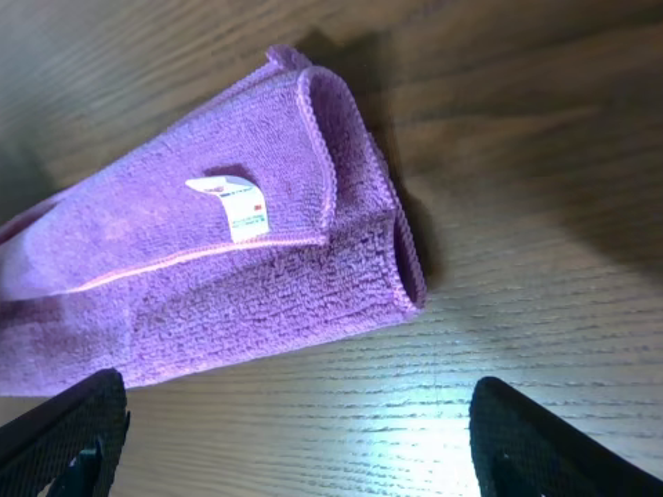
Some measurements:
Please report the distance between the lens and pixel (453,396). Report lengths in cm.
About 16.6 centimeters
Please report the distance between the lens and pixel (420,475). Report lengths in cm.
About 17.3 centimeters
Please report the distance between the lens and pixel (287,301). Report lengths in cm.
About 17.1 centimeters
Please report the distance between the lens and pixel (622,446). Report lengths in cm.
About 14.3 centimeters
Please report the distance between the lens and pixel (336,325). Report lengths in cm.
About 16.3 centimeters
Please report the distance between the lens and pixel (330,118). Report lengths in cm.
About 15.9 centimeters
